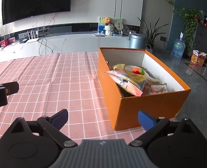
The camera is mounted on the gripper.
[INFO] the pink checked bench at <52, 78> camera range: 44.6 cm
[INFO] the orange box at <151, 104> or pixel <19, 56> in front: the orange box at <151, 104>
[INFO] the snack packet at <129, 80>/pixel <80, 80> farther from lens: pixel <80, 80>
